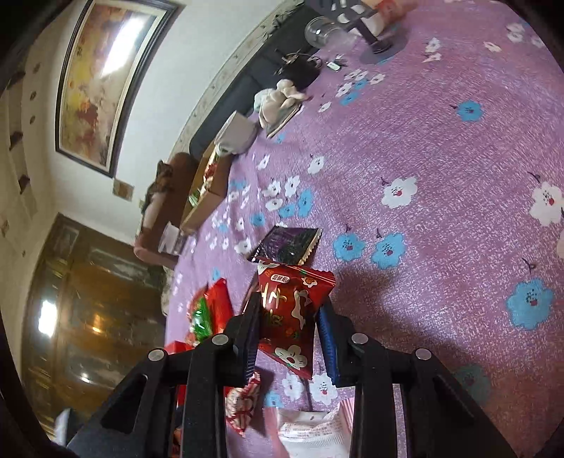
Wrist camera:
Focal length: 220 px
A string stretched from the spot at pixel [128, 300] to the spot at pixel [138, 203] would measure 1.402 m.
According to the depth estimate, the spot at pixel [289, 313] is 0.102 m from the camera.
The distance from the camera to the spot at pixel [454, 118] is 0.097 m.
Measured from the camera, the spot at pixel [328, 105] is 0.229 m away.
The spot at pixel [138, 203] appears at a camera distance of 2.181 m.
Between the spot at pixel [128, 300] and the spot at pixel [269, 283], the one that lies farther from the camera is the spot at pixel [128, 300].
